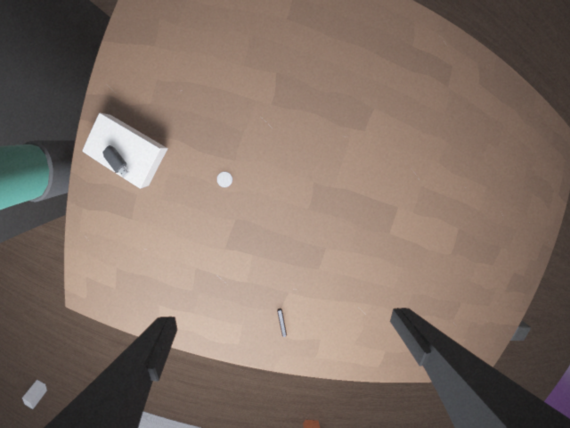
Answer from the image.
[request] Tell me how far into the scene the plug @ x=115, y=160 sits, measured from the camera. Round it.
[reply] The plug @ x=115, y=160 sits about 27cm away.
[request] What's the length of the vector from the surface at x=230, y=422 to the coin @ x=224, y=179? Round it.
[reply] roughly 168cm
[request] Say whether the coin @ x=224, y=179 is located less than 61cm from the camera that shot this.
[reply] yep
